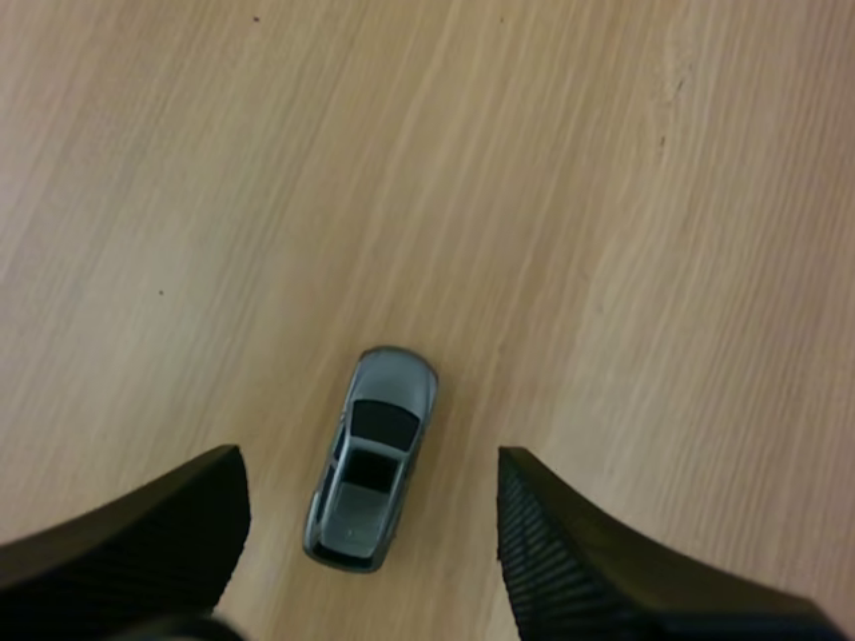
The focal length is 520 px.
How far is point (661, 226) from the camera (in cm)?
18.6
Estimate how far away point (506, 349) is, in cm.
17.8
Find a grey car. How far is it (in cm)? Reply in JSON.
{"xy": [357, 500], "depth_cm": 15.0}
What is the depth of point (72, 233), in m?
0.172
